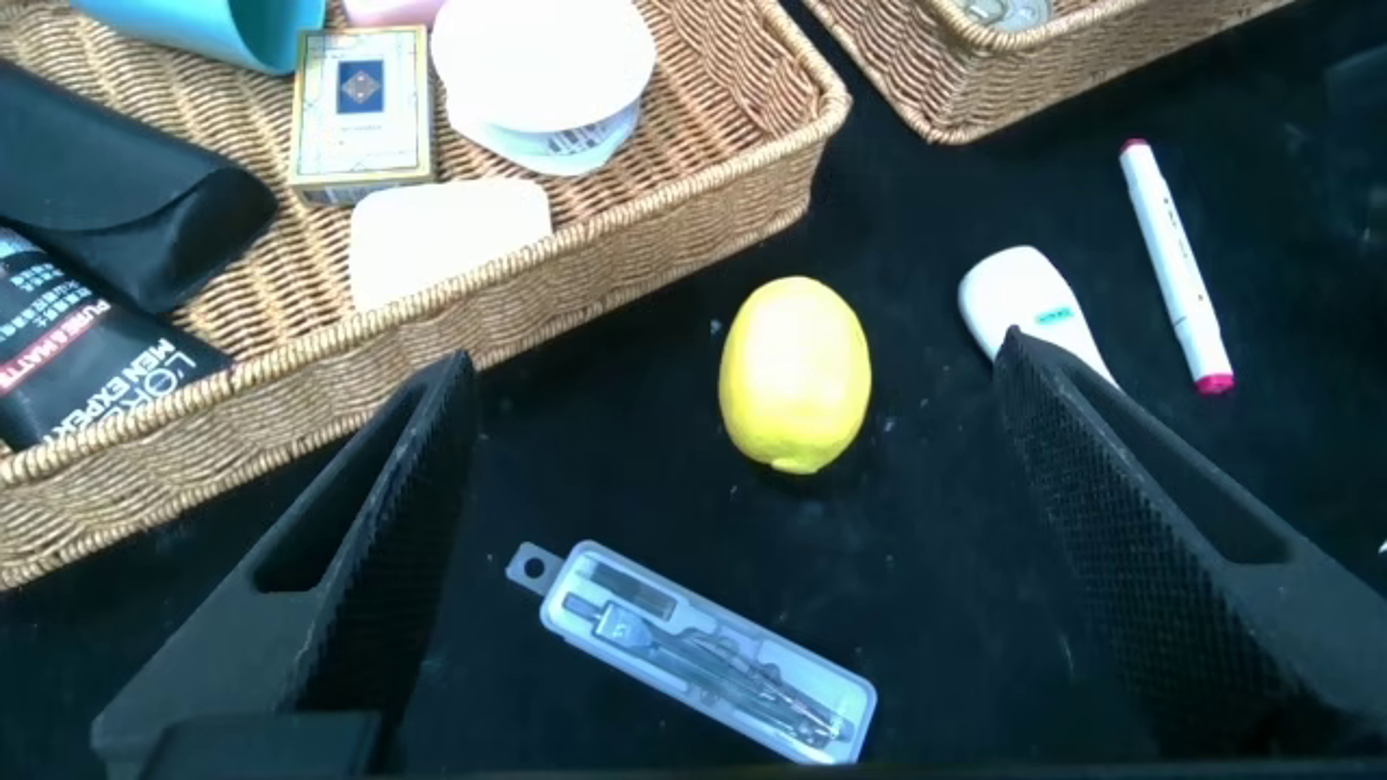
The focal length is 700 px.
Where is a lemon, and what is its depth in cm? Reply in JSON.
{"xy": [796, 365], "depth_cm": 26.3}
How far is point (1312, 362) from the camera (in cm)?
35.2
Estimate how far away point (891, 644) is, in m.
0.276
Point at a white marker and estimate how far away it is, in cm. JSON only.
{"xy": [1162, 228], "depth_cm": 36.6}
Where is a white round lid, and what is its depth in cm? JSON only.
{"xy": [547, 61], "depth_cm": 33.0}
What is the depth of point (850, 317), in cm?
28.1
